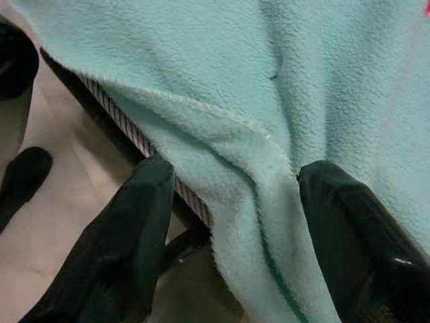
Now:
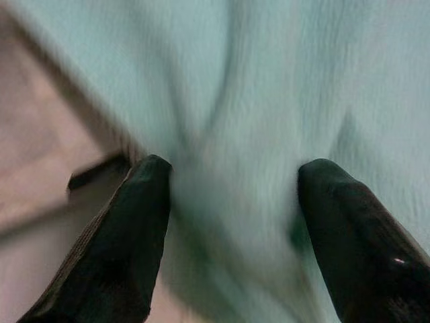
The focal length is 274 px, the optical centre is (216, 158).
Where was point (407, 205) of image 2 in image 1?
out of view
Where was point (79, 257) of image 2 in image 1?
on the gripper
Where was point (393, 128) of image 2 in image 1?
out of view
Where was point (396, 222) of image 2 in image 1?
on the gripper
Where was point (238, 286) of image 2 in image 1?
out of view
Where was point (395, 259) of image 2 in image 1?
on the gripper
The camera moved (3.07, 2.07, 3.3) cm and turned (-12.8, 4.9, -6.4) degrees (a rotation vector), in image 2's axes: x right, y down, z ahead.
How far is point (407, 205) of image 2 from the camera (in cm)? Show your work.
In image 1: out of view, so can't triangulate
Depth by eye ≈ 9.4 cm
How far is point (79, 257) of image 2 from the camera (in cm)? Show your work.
In image 1: it moves with the camera, so can't triangulate
Depth by eye ≈ 5.8 cm
